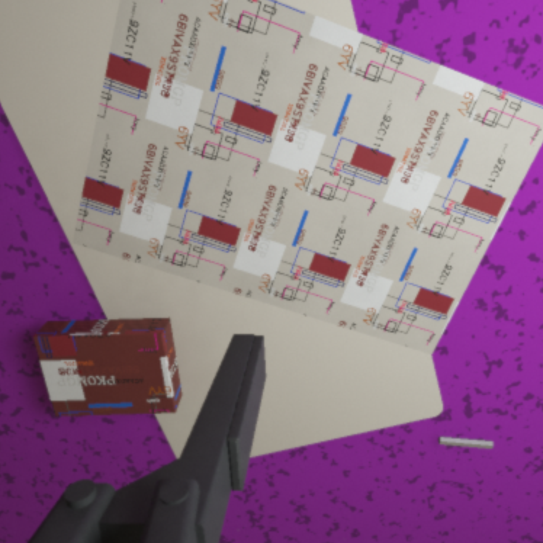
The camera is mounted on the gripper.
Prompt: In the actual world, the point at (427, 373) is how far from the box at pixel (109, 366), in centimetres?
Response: Roughly 25.8 cm.

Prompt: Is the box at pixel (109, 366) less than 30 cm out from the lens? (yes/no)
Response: no

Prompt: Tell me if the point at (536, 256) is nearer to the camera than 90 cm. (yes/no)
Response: yes

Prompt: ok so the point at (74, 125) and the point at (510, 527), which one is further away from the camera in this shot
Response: The point at (510, 527) is further.

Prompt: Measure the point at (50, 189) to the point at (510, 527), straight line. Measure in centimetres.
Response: That's roughly 51.8 cm.

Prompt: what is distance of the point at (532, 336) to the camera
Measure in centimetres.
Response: Maybe 41.3 cm.

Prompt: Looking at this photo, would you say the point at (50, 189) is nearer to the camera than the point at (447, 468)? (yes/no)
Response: yes

